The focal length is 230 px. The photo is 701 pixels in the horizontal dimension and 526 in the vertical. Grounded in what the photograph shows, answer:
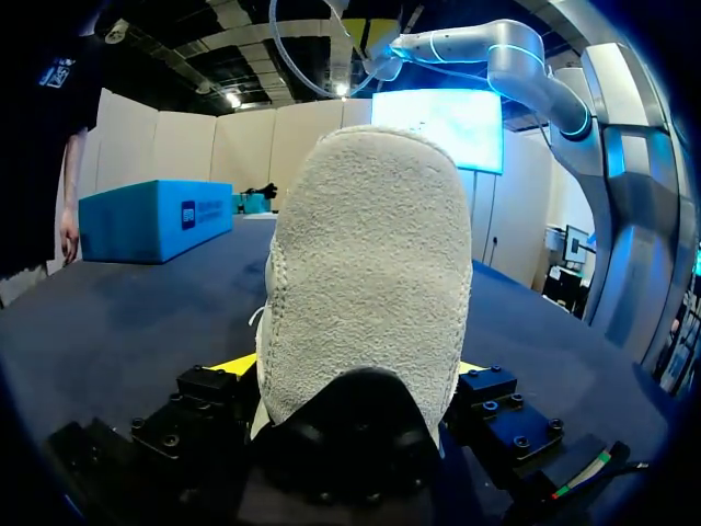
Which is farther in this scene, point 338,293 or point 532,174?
point 532,174

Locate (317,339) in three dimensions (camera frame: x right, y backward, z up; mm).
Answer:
(-9, -67, -21)

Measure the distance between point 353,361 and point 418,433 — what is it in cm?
3.0

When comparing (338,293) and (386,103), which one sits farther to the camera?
(386,103)

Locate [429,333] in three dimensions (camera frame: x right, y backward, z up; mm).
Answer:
(26, -68, -21)

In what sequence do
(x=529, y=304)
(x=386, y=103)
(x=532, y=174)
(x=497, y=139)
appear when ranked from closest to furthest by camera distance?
(x=529, y=304) → (x=497, y=139) → (x=386, y=103) → (x=532, y=174)

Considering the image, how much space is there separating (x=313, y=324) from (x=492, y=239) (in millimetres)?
2569

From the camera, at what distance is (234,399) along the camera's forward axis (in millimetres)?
71

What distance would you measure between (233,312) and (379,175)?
0.191 metres

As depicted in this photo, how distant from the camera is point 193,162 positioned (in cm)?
201.6

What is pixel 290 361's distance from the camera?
0.219 ft

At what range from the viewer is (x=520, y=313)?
236 millimetres

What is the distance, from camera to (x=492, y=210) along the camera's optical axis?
2036mm

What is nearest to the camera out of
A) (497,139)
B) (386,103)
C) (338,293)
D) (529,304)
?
(338,293)

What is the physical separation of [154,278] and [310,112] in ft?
7.802

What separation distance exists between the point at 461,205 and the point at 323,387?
0.074 m

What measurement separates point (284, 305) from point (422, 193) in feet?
0.184

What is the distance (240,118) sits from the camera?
2089 millimetres

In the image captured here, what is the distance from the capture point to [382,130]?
7.0 cm

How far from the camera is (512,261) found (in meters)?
2.148

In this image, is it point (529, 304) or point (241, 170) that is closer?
point (529, 304)

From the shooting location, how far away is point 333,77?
3.267 metres

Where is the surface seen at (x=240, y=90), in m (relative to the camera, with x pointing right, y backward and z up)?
(-2.267, -3.395, 3.746)
